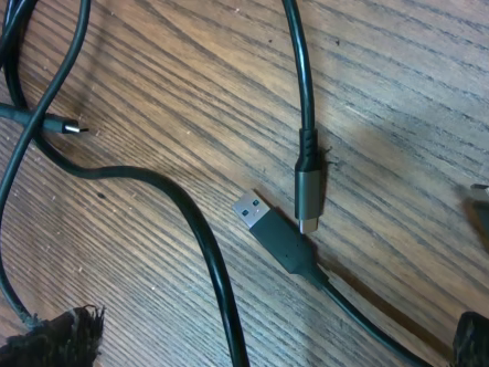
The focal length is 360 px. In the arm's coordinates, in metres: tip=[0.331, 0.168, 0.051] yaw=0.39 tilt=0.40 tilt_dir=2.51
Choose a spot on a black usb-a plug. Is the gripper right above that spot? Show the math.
Black usb-a plug: at (274, 230)
Spot straight below the gripper: (310, 272)
Offset right in the picture ≈ -0.015 m
Offset up in the picture ≈ 0.016 m
Picture right, in the arm's axes = (cos(yaw), sin(yaw)) = (cos(0.39), sin(0.39)) = (0.925, 0.380)
Picture up, in the arm's axes = (-sin(yaw), cos(yaw)) = (-0.380, 0.925)
Move = offset right * picture right + offset up * picture up = -0.015 * (0.925, 0.380) + 0.016 * (-0.380, 0.925) = (-0.020, 0.009) m
Target = tip + move = (0.331, 0.168) + (-0.020, 0.009) = (0.311, 0.177) m
Distance to move = sqrt((-0.020)^2 + 0.009^2) = 0.022 m
Lined up (within 0.02 m)? 0.022 >= 0.02, so no
